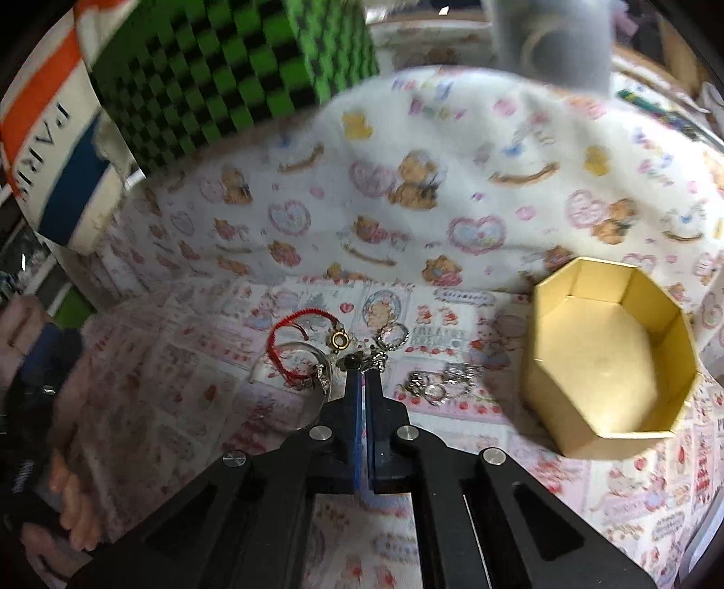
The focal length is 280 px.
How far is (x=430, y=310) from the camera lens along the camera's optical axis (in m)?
0.19

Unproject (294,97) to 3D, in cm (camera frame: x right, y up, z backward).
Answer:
(-3.2, 9.9, -10.3)

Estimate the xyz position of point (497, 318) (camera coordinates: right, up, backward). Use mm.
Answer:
(93, -9, -175)

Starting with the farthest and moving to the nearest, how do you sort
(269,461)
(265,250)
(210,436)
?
(265,250) → (210,436) → (269,461)

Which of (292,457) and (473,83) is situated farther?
(473,83)

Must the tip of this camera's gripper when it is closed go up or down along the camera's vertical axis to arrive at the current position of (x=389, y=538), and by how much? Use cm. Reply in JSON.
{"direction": "down", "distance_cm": 8.0}

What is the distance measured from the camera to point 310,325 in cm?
20.6

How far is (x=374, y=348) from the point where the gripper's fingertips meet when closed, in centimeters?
5.5

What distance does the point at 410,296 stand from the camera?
20.4 cm

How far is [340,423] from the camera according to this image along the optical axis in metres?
0.09

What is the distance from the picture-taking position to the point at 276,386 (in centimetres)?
17.7

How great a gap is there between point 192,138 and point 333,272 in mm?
152

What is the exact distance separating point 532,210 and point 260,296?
22.2cm

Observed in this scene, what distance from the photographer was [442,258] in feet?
0.60

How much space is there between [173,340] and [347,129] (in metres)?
0.24

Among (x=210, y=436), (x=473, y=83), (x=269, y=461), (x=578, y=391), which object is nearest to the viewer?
(x=269, y=461)

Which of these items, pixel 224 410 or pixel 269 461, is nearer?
pixel 269 461

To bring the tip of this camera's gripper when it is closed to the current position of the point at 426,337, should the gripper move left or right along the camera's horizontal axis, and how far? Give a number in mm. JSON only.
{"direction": "right", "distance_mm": 41}

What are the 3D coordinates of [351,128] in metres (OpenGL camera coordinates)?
(-0.005, 0.096, -0.129)

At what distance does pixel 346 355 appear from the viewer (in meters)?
0.18

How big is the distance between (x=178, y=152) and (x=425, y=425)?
236 millimetres

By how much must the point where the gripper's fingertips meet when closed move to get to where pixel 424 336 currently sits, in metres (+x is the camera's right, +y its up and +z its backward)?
(0.040, 0.016, -0.050)

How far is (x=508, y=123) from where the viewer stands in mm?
102

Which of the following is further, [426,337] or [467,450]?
[426,337]

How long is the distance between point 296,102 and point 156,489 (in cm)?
26.6

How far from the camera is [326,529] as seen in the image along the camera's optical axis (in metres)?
0.11

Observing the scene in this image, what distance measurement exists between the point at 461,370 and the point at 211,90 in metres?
0.22
